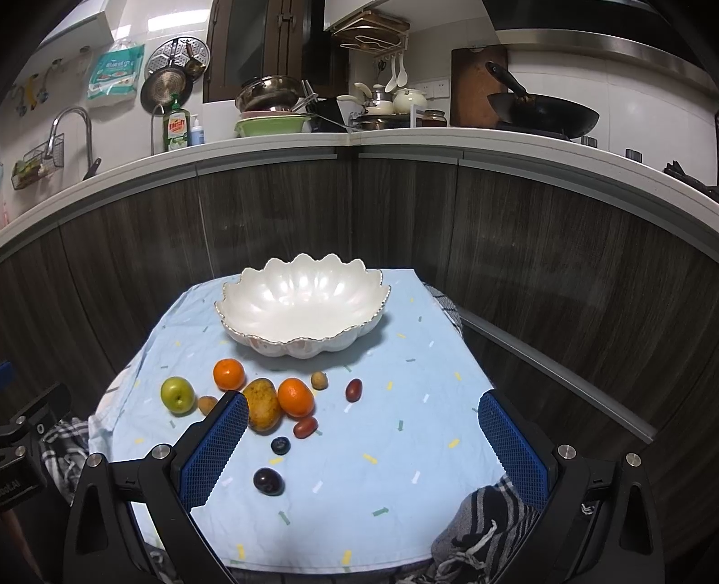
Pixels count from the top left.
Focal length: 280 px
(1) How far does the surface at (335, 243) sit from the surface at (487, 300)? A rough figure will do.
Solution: about 51 cm
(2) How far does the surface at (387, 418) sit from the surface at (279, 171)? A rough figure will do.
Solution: about 64 cm
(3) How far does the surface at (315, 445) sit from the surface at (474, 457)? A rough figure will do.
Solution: about 17 cm
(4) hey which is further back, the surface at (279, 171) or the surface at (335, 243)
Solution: the surface at (335, 243)
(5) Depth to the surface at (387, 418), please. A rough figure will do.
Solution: about 30 cm
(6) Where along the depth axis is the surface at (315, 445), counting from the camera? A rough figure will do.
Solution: about 26 cm
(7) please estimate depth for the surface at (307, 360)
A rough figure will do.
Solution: about 39 cm
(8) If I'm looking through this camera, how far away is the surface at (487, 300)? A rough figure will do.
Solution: about 54 cm
